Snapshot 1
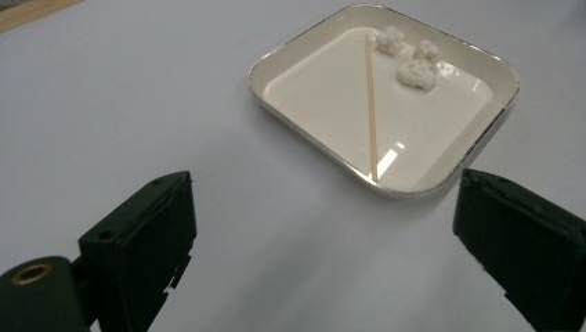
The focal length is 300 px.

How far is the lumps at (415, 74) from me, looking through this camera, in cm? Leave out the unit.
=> 21.4
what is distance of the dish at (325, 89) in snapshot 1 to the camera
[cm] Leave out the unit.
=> 22.4
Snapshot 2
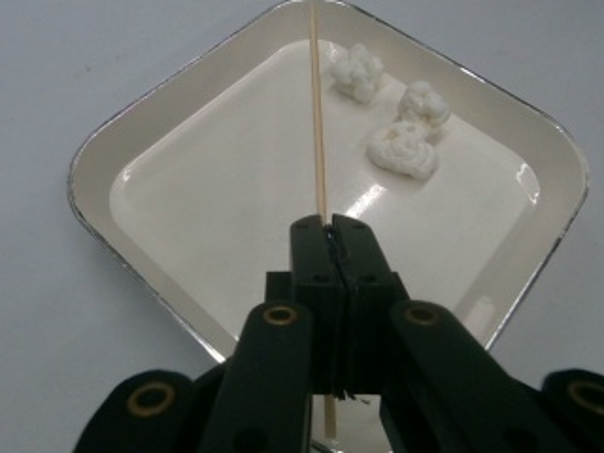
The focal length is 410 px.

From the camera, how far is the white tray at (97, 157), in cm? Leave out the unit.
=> 14.6
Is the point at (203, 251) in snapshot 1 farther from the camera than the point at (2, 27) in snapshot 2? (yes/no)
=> no
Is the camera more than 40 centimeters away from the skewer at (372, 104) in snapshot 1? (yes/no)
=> no
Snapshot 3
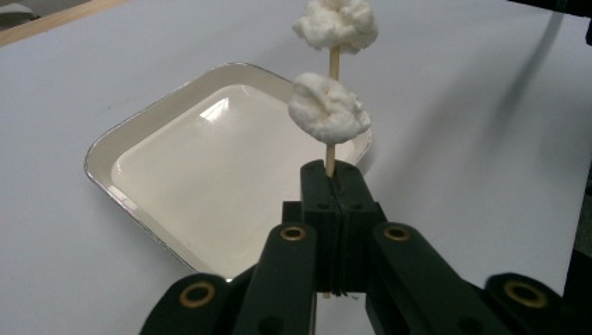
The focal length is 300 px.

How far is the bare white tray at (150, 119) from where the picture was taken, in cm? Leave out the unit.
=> 22.3
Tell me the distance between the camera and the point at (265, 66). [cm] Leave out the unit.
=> 29.0
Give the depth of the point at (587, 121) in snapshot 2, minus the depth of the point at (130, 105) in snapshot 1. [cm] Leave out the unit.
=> -3.2
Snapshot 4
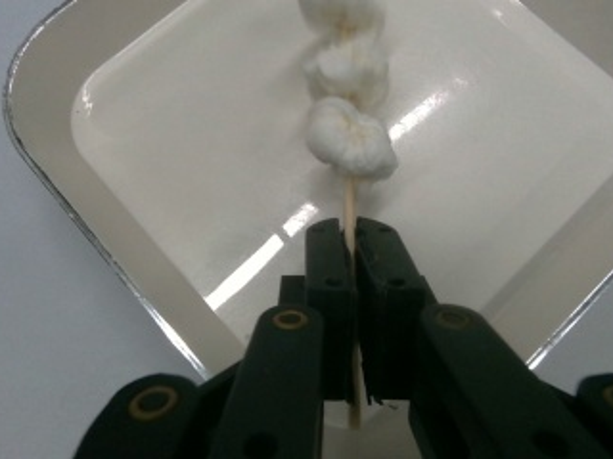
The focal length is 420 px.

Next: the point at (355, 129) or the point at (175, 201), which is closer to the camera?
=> point at (355, 129)
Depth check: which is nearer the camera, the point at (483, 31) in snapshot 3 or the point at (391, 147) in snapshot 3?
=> point at (391, 147) in snapshot 3
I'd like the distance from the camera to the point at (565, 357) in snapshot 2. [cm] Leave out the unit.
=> 13.9
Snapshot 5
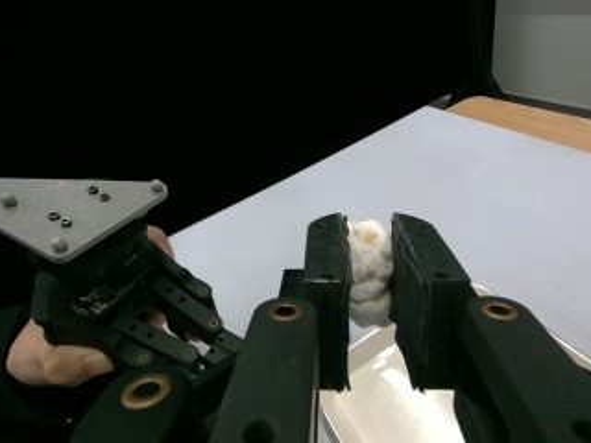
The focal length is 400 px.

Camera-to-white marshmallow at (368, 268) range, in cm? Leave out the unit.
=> 9.4
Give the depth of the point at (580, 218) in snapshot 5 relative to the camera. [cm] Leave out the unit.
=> 33.2
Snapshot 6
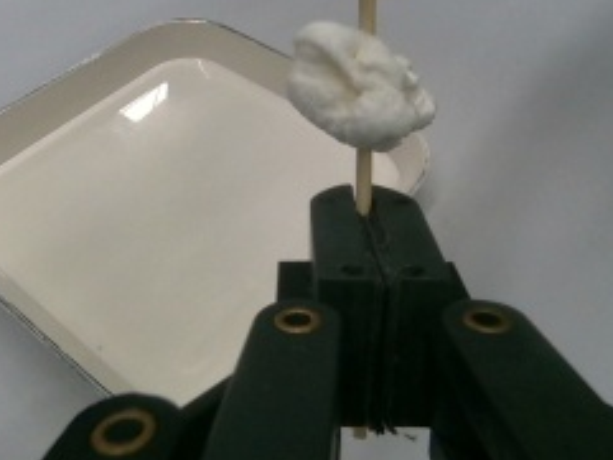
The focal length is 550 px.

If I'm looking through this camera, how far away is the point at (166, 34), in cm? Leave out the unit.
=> 25.4
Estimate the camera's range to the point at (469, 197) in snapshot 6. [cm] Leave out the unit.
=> 22.2
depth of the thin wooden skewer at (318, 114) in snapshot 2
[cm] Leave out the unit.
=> 17.4
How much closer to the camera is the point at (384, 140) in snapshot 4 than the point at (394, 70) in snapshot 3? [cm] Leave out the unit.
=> 19.7
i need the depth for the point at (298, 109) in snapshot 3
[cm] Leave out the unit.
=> 9.2
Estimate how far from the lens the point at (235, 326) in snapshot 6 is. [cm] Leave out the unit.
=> 18.1
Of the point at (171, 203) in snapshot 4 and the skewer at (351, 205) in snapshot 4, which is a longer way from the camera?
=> point at (171, 203) in snapshot 4
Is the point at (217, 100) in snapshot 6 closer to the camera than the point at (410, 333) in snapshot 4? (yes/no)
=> no
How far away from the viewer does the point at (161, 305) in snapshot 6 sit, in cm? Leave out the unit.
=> 18.4
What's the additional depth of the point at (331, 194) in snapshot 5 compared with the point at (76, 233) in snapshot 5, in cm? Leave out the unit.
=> 32.2
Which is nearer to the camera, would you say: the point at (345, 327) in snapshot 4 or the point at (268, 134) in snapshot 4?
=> point at (345, 327) in snapshot 4
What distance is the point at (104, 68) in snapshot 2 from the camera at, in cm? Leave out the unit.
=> 18.5
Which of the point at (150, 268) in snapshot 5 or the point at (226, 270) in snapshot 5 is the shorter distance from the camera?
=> point at (150, 268) in snapshot 5
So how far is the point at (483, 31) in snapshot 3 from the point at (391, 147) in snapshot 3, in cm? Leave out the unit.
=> 22.8
